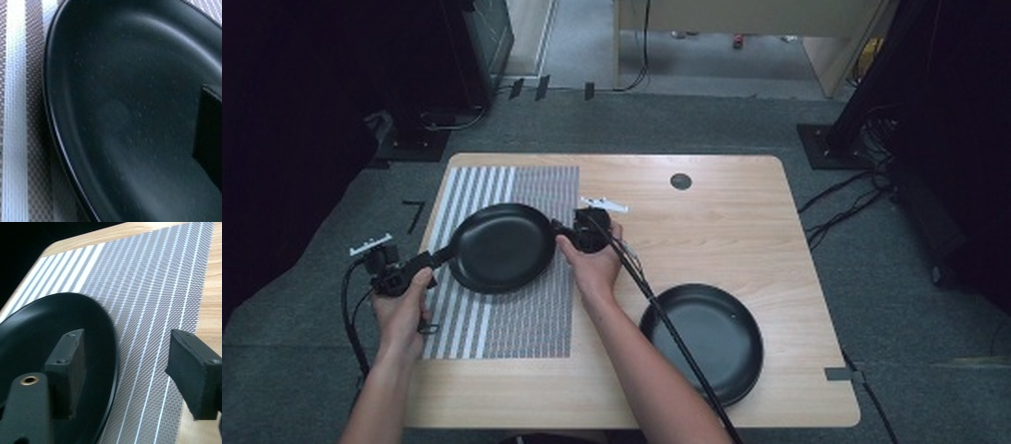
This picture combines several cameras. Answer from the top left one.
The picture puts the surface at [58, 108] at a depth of 0.134 metres.
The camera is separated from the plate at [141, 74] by 0.211 metres.
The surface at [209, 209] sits 0.193 metres from the camera.
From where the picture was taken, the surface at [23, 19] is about 0.183 metres away.
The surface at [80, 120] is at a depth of 0.161 metres.
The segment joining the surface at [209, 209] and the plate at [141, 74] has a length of 0.085 metres.
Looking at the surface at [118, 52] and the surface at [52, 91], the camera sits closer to the surface at [52, 91].
